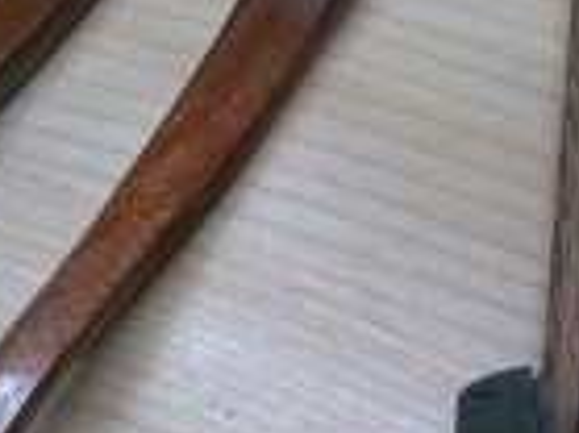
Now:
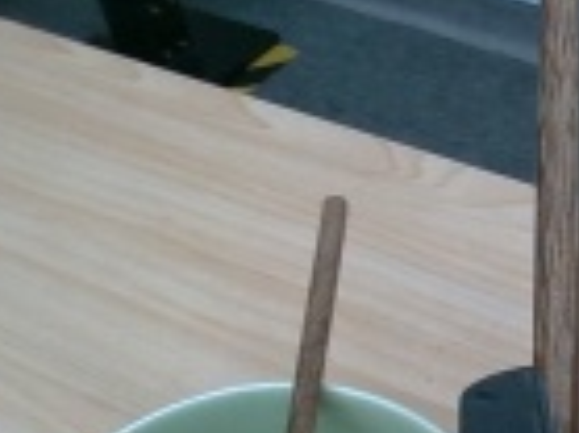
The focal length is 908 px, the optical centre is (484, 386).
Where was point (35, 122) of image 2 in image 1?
out of view
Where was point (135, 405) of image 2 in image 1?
out of view
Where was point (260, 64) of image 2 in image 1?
out of view
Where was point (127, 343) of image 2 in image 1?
out of view
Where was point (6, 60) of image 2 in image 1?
out of view
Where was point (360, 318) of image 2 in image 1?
out of view
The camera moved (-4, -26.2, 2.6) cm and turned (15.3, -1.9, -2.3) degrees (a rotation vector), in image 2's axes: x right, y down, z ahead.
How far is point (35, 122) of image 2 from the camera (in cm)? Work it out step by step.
Same point in image 1: out of view, so can't triangulate
Estimated depth ≈ 43.4 cm
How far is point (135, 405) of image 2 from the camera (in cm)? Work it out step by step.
Same point in image 1: out of view, so can't triangulate
Estimated depth ≈ 32.4 cm
